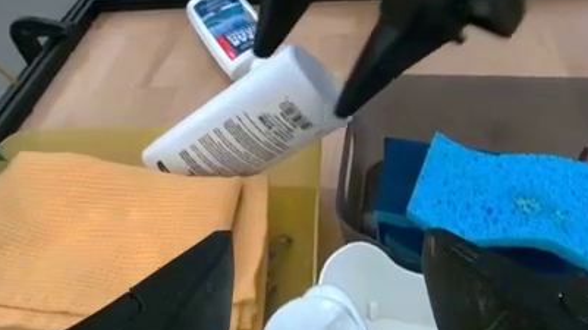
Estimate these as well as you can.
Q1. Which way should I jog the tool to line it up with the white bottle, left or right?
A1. left

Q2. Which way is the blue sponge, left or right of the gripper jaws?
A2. right

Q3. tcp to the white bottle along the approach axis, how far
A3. 7.1 in

